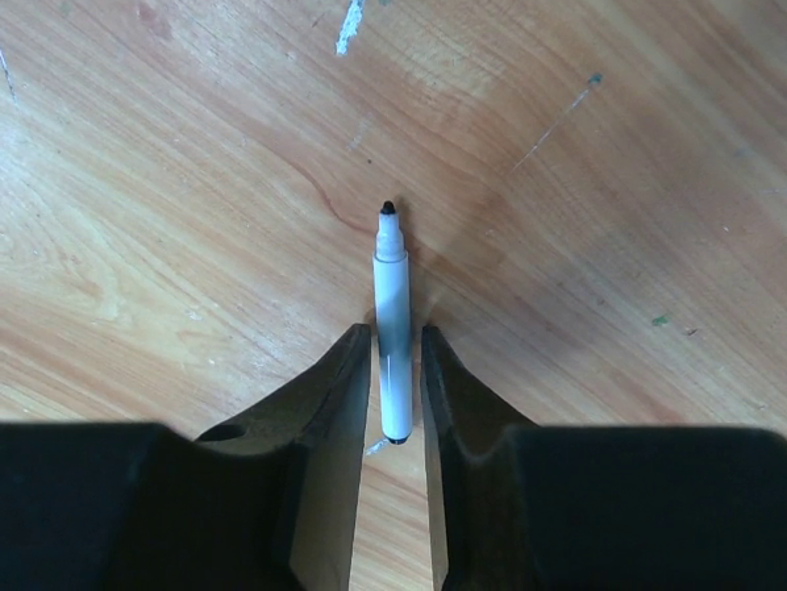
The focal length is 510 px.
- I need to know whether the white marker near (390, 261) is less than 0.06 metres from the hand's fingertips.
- yes
